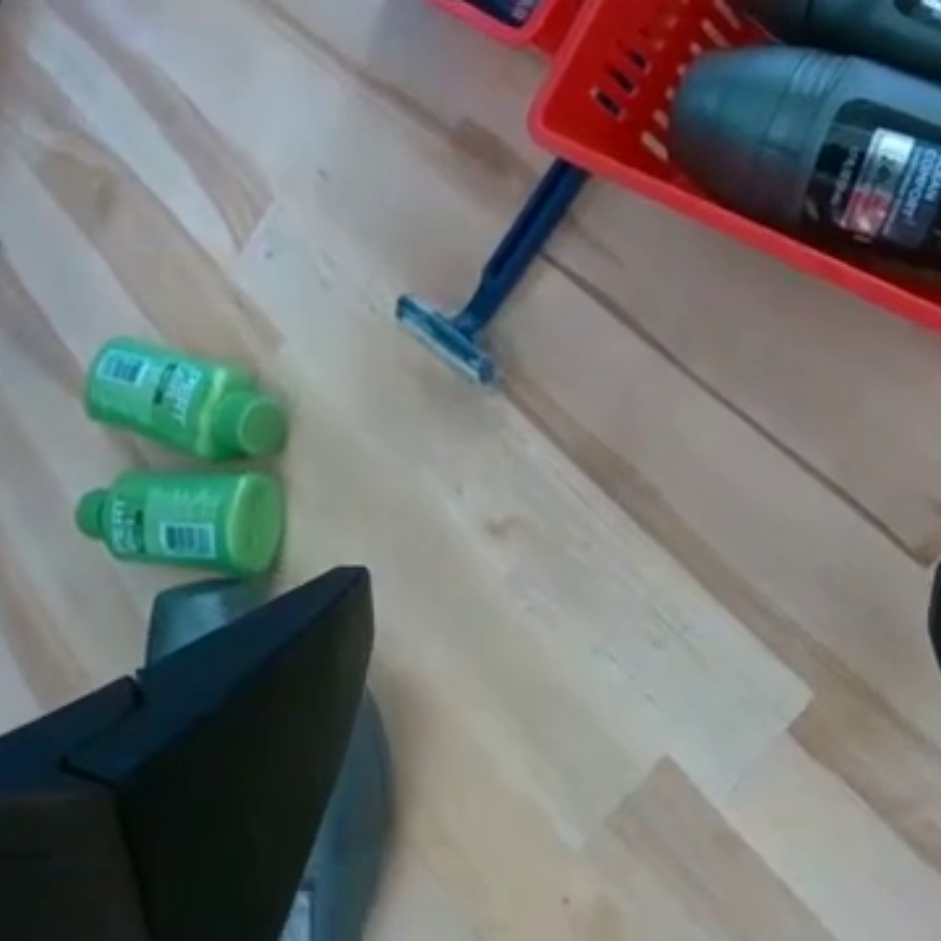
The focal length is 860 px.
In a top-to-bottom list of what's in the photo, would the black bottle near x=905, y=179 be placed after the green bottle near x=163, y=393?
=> no
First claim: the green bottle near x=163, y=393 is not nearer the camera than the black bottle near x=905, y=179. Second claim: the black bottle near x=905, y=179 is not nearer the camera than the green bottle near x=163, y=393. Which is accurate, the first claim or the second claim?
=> the first claim
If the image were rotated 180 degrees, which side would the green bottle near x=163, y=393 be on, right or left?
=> right
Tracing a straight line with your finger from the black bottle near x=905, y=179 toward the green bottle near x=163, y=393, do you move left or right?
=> left
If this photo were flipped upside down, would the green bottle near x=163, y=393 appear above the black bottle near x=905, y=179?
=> yes
